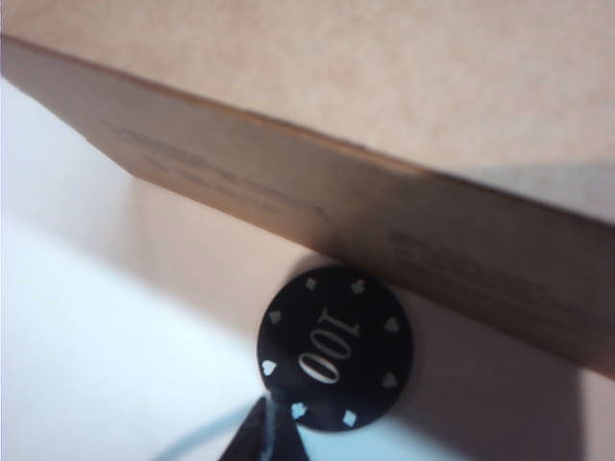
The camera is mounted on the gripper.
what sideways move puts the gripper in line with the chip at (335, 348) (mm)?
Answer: right 14 mm
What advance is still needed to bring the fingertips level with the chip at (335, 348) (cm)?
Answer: 1.0 cm
